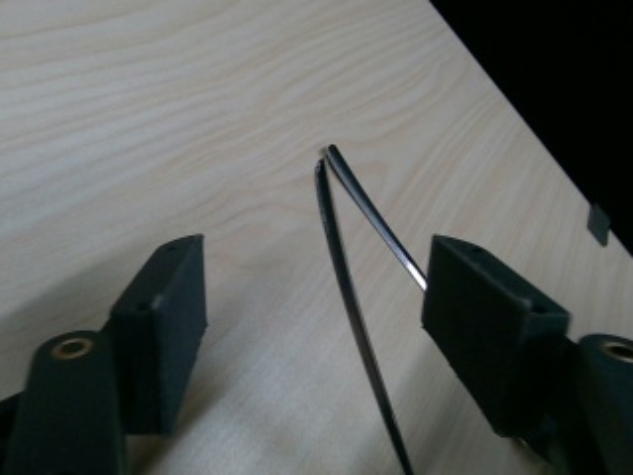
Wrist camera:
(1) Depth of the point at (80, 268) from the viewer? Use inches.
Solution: About 4.7 in
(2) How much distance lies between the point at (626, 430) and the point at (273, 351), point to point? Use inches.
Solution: About 4.2 in
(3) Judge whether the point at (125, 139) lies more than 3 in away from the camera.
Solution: Yes
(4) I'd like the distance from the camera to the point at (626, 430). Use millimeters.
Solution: About 54 mm
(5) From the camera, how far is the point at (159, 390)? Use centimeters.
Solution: About 7.0 cm
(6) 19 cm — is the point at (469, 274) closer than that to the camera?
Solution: Yes
